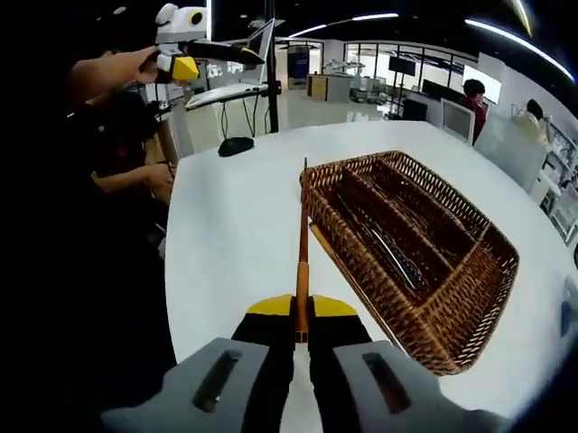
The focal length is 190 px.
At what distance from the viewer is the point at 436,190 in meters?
0.311

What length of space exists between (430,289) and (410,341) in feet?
0.268

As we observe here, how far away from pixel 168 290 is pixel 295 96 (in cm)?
619.6

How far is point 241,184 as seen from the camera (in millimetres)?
364

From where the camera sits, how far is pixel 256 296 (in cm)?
19.7

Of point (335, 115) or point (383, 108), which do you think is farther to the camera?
point (383, 108)

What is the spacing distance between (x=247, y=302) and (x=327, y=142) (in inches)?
17.80

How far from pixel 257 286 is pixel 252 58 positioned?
1.146 ft

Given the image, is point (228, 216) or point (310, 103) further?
point (310, 103)

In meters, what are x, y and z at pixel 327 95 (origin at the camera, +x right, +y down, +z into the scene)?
(0.719, -3.006, 4.249)

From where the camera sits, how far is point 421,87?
11.053 ft

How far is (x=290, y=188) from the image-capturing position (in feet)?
1.161

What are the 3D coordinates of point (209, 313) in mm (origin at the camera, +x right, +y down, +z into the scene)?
(-101, 115, 174)

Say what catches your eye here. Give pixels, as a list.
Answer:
- wicker basket [470, 316]

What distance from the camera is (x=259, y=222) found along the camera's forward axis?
28.6 centimetres

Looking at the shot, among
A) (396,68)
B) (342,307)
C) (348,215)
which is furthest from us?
(396,68)

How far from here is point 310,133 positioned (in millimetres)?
565

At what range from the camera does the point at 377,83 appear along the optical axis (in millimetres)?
4281
